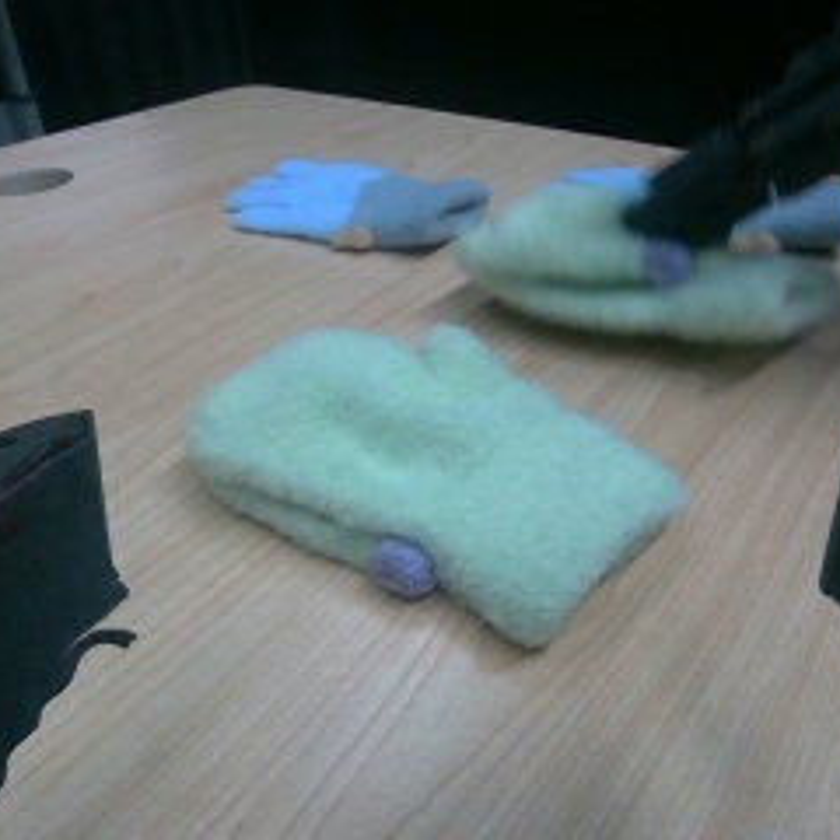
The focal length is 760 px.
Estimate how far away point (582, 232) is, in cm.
24.9
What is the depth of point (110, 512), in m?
0.197
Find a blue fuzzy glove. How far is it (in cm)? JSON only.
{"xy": [351, 204], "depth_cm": 35.3}
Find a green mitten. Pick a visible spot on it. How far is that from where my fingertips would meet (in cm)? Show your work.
Where the fingertips would meet: pixel (460, 471), depth ≈ 11.4 cm
Green mitten: pixel (397, 453), depth ≈ 18.7 cm
Ahead = object depth - fingertip depth = 18.7 - 11.4 = 7.3 cm
Right of the fingertips ≈ -0.9 cm
Down from the fingertips ≈ 0.0 cm
Straight-line distance = √(ahead² + right² + down²) = √(7.3² + (-0.9)² + 0.0²) = 7.4 cm
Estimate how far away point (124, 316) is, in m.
0.291
